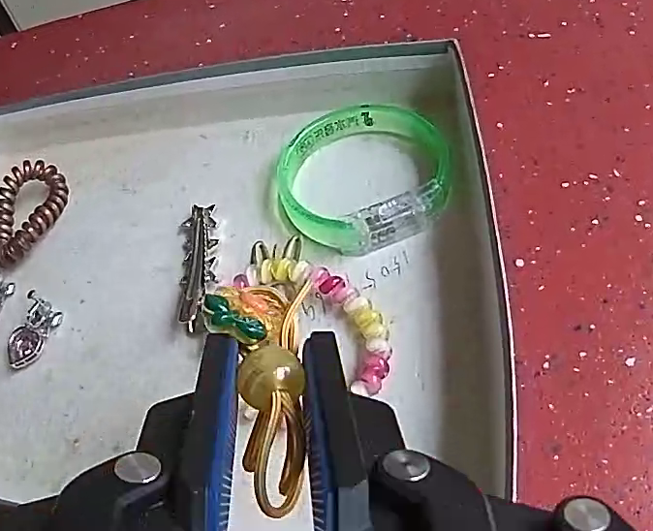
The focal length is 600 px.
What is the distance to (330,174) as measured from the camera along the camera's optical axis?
10.45 inches

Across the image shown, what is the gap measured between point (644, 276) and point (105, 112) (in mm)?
274

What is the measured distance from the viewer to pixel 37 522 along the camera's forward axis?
6.8 centimetres

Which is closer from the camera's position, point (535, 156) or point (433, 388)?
point (433, 388)

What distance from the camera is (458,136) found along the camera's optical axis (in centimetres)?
25.0

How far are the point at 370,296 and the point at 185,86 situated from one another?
0.472 feet

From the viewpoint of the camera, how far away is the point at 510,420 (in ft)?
0.533

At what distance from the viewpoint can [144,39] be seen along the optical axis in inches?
14.57

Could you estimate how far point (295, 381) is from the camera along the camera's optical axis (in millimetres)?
116

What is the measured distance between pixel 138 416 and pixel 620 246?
0.665 feet

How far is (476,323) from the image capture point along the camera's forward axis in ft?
0.697

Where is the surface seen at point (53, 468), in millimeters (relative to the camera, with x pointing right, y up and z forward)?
(-105, -83, 210)

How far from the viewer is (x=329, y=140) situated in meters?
0.273

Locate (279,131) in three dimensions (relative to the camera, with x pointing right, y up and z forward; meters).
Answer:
(-0.023, 0.066, 0.287)

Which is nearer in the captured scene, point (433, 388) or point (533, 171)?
point (433, 388)

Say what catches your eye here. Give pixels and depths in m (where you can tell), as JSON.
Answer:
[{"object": "pink-and-yellow coil tie", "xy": [364, 327]}, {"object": "yellow bead", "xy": [270, 385], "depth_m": 0.115}]

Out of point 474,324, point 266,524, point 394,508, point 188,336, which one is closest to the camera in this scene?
point 394,508

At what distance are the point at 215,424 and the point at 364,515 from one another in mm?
28
